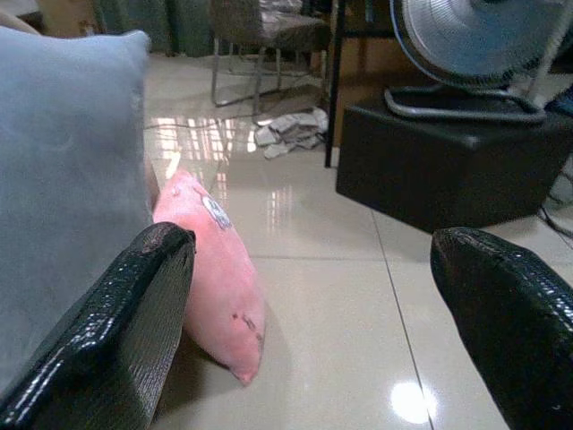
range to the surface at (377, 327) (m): 0.805
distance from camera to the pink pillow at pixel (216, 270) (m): 0.592
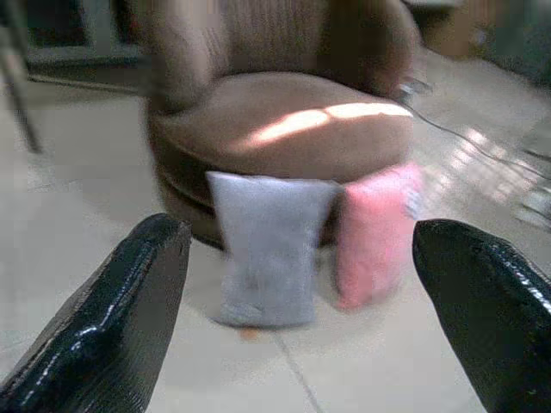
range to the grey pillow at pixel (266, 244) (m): 0.726
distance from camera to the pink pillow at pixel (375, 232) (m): 0.834
